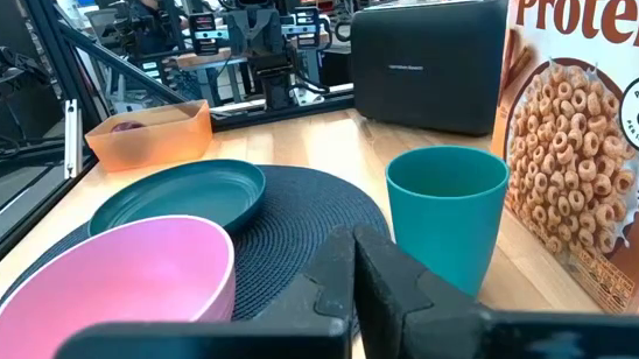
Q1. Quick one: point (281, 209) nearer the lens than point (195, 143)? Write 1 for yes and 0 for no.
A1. 1

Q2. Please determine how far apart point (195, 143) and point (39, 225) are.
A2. 24.3 cm

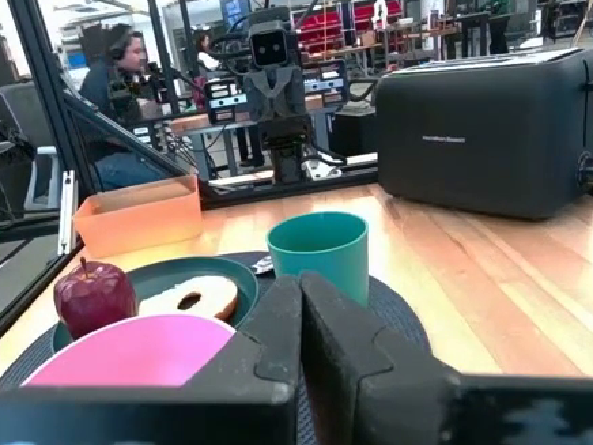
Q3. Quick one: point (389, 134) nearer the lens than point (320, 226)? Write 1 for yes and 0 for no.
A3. 0

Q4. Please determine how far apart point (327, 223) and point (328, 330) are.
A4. 31.7 cm

